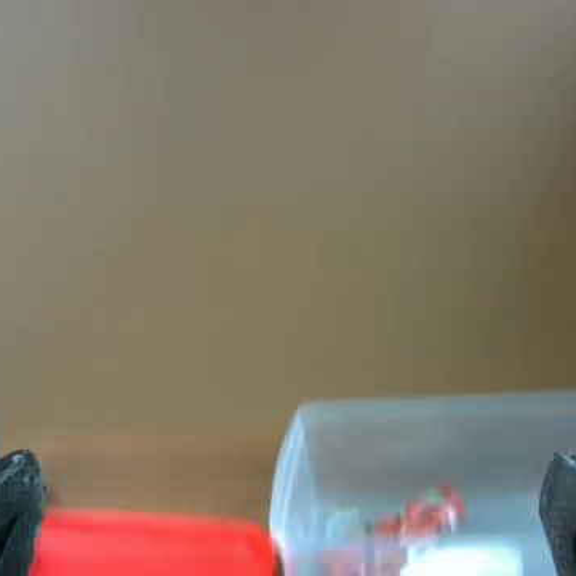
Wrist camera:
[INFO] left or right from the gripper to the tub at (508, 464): right
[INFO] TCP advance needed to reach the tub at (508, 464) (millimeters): 268
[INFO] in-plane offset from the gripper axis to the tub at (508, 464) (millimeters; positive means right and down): [182, 250]
